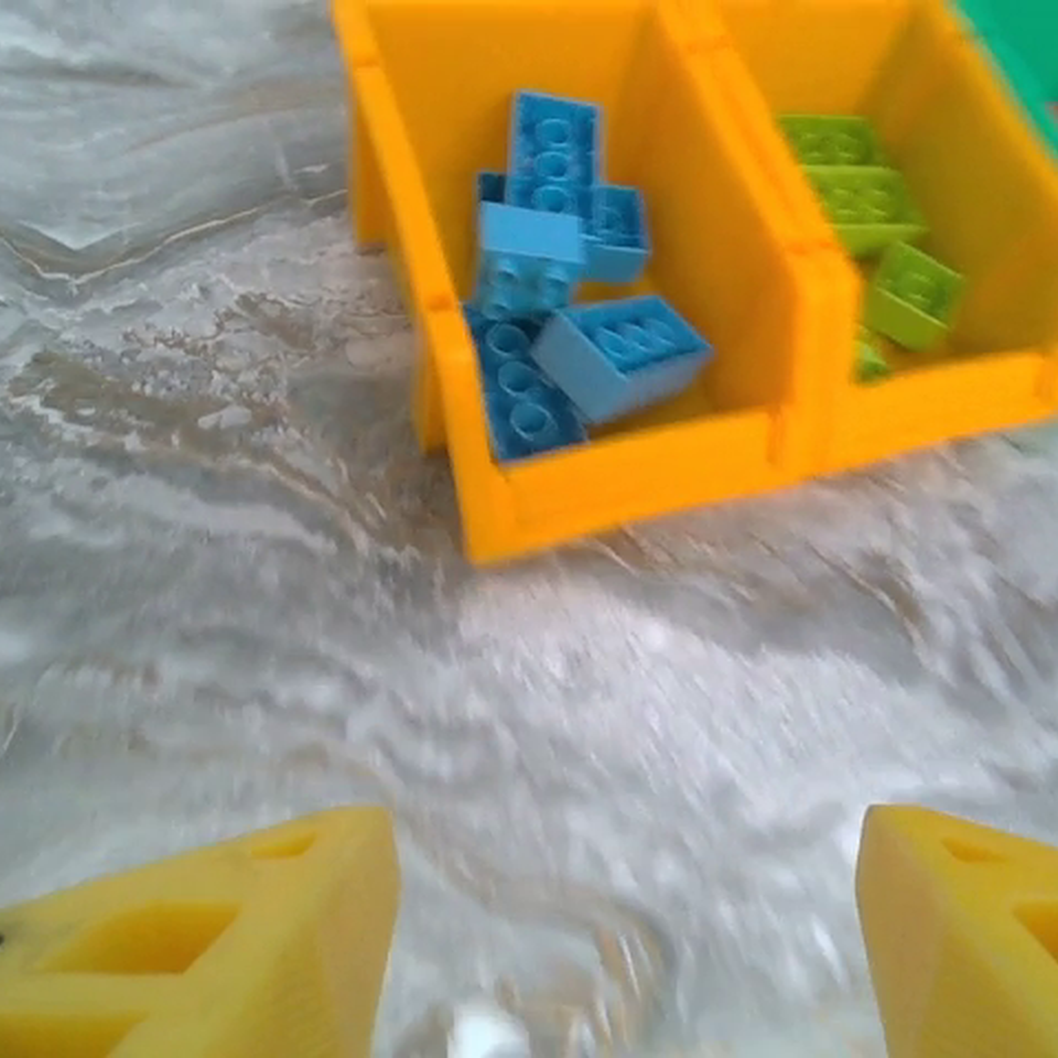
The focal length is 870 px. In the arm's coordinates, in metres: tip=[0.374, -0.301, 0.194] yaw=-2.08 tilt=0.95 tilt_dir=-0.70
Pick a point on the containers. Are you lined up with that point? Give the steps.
Containers: pixel (627, 472)
Going straight down, the gripper lands at: (477, 929)
Error right in the image: about 0.031 m
Error up in the image: about 0.125 m
Image right, in the arm's axes = (cos(yaw), sin(yaw)) = (cos(-2.08), sin(-2.08)) = (-0.487, -0.873)
Image up, in the arm's axes = (-sin(yaw), cos(yaw)) = (0.873, -0.487)
Move = error right * image right + error up * image up = 0.031 * (-0.487, -0.873) + 0.125 * (0.873, -0.487) = (0.094, -0.088) m
Target = tip + move = (0.374, -0.301) + (0.094, -0.088) = (0.468, -0.389) m
Length of the move = sqrt(0.094^2 + (-0.088)^2) = 0.129 m
Lined up (within 0.02 m)? 0.129 >= 0.02, so no
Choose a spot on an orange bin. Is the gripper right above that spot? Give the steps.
Orange bin: pixel (563, 497)
Going straight down, the gripper lands at: (477, 929)
Error right in the image: about 0.012 m
Error up in the image: about 0.116 m
Image right, in the arm's axes = (cos(yaw), sin(yaw)) = (cos(-2.08), sin(-2.08)) = (-0.487, -0.873)
Image up, in the arm's axes = (-sin(yaw), cos(yaw)) = (0.873, -0.487)
Move = error right * image right + error up * image up = 0.012 * (-0.487, -0.873) + 0.116 * (0.873, -0.487) = (0.095, -0.067) m
Target = tip + move = (0.374, -0.301) + (0.095, -0.067) = (0.469, -0.368) m
Length of the move = sqrt(0.095^2 + (-0.067)^2) = 0.116 m
Lined up (within 0.02 m)? 0.116 >= 0.02, so no
